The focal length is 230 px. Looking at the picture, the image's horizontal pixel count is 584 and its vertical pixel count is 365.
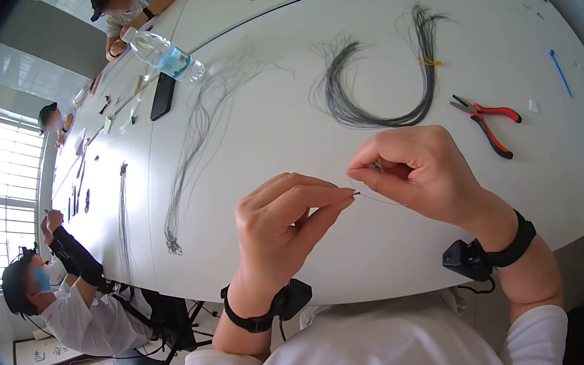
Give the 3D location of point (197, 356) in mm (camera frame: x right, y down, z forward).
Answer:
(-139, 237, 234)

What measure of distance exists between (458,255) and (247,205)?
0.725ft

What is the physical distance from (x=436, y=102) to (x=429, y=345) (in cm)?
31.7

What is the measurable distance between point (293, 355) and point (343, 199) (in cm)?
18.3

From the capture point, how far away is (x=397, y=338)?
190mm

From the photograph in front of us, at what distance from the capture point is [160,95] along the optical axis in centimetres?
51.7

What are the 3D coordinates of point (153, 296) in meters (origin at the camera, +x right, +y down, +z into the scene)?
(-0.669, 0.516, 0.853)

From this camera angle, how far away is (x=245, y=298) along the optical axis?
0.211 m

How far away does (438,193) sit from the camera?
150 millimetres

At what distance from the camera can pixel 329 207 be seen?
0.182 metres

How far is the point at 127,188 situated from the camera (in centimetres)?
53.9

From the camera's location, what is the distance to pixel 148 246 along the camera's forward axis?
46.4 centimetres

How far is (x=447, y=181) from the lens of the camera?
14.4cm

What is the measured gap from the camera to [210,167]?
0.407m

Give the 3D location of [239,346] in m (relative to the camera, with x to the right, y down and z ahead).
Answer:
(-0.077, 0.220, 0.252)
